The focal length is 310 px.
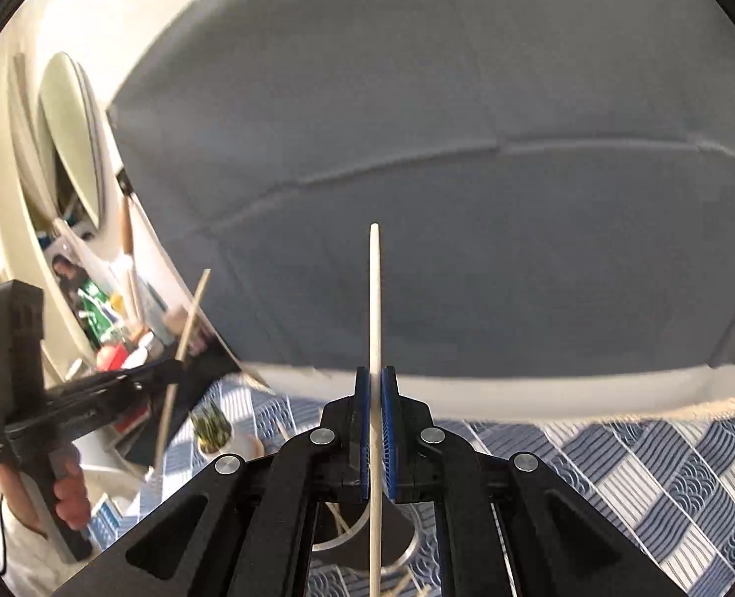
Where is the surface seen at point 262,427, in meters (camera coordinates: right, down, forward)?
(-0.179, 0.218, 0.465)

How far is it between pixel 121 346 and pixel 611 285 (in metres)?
0.91

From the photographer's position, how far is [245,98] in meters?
0.27

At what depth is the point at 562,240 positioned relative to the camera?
247 millimetres

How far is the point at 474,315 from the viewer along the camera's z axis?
0.34m

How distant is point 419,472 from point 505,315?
294 mm

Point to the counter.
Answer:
(667, 491)

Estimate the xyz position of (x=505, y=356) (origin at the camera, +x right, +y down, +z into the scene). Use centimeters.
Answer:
(17.9, 7.5, 36.3)

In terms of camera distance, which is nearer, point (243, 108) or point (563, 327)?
point (243, 108)

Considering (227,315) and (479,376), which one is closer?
(479,376)

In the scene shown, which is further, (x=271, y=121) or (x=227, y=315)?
(x=227, y=315)

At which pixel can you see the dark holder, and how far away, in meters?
[395,531], 0.211 meters

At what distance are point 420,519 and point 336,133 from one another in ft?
1.39

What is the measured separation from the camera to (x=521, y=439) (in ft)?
1.04

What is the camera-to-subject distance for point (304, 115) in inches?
10.30

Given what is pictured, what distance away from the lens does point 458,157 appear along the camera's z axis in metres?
0.24

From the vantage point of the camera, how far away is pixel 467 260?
0.989 feet

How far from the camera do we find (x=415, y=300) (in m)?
0.36

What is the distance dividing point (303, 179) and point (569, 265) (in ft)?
0.96
